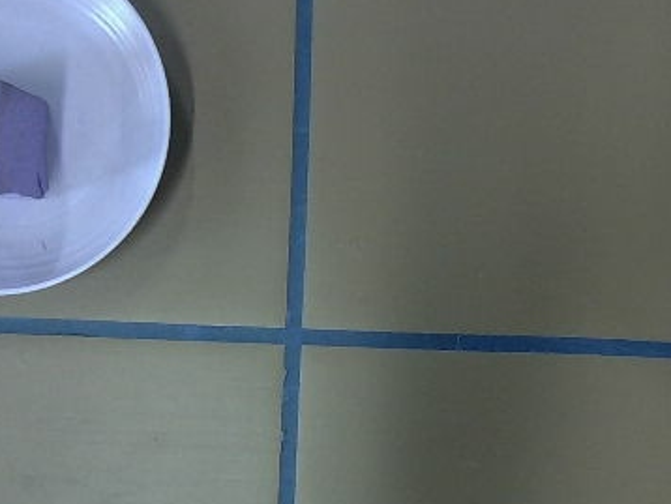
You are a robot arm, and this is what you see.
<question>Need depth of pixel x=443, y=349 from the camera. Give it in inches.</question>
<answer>Maybe 20.1 inches.</answer>
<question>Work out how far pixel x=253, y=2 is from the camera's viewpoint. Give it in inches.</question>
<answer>Looks like 20.4 inches.</answer>
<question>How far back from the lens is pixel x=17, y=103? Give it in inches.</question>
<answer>I'd say 19.0 inches.</answer>
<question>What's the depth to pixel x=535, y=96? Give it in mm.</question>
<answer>About 509 millimetres.</answer>
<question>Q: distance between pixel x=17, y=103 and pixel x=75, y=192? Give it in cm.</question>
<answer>Close to 6.1 centimetres.</answer>
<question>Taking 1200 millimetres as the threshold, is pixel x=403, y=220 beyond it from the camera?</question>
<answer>No</answer>
